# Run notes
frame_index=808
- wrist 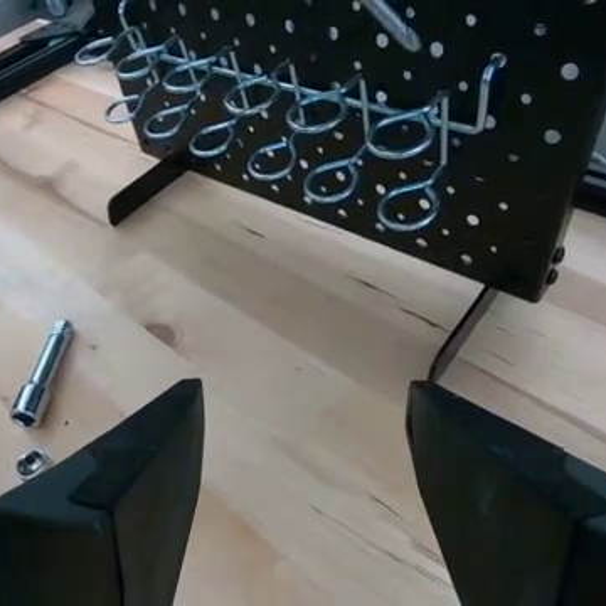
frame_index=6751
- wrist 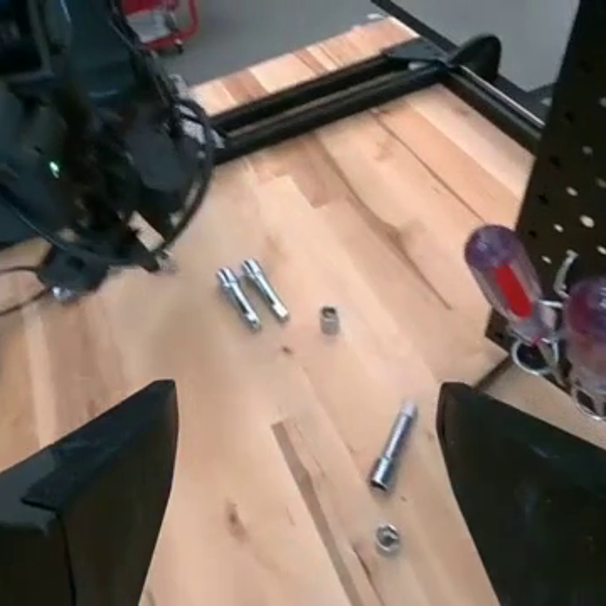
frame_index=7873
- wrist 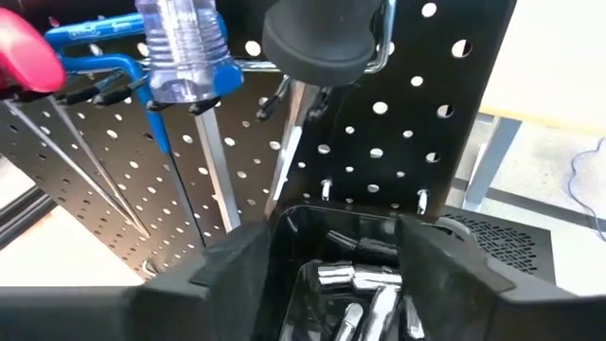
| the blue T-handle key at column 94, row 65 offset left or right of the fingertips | 9 cm to the left |
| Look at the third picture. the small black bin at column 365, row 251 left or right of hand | Right |
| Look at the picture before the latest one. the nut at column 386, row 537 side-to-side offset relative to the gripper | 7 cm to the right |
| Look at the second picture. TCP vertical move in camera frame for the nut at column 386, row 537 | Down |
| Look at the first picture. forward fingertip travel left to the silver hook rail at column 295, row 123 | 21 cm |
